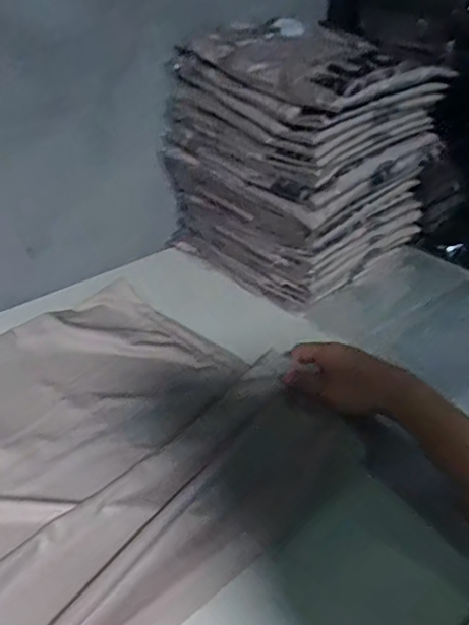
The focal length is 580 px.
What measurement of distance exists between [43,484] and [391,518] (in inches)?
12.34

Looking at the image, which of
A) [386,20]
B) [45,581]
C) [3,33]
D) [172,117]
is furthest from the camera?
[386,20]

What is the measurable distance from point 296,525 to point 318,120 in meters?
0.41

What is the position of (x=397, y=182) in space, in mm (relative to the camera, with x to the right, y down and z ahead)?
(213, -170, 760)

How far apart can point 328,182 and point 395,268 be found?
23.0 cm

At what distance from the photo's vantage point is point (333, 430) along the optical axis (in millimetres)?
556

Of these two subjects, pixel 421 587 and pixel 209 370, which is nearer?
pixel 421 587

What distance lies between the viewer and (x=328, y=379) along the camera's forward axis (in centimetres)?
58.8

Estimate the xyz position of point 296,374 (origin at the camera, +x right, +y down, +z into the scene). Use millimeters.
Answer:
(65, 65, 607)

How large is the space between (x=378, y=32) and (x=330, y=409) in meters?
0.76

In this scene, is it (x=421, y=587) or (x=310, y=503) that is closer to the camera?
(x=421, y=587)

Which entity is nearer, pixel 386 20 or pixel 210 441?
pixel 210 441

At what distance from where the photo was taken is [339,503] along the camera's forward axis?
0.52 meters

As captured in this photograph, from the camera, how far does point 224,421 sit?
0.58m

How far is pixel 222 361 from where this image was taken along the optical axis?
66.4cm

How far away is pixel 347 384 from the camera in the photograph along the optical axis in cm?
57.3

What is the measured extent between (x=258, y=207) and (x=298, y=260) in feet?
0.27

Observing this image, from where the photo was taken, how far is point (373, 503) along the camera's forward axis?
51.9 cm

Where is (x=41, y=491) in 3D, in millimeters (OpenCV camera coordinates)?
(-175, 162, 520)

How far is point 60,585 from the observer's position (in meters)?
0.43

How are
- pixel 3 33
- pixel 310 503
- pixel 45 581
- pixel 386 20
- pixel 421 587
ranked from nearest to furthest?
pixel 45 581, pixel 421 587, pixel 310 503, pixel 3 33, pixel 386 20

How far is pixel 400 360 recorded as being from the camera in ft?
2.30

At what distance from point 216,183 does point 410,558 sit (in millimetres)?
500
